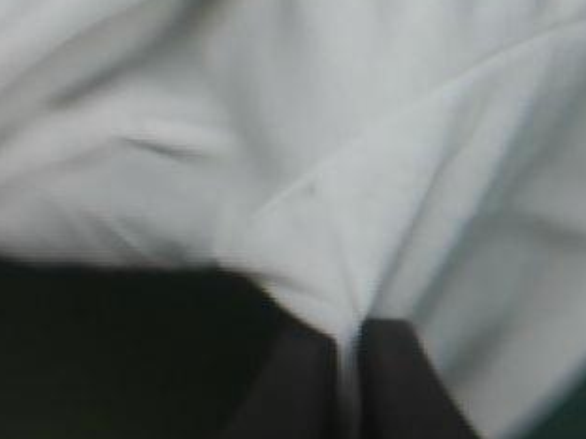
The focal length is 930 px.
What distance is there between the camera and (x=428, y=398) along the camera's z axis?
0.314 feet

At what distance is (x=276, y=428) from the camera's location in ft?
0.297

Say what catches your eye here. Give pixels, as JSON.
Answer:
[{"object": "T-shirt", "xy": [372, 36]}]

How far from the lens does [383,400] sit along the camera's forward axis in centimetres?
9.6

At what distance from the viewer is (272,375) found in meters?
0.101
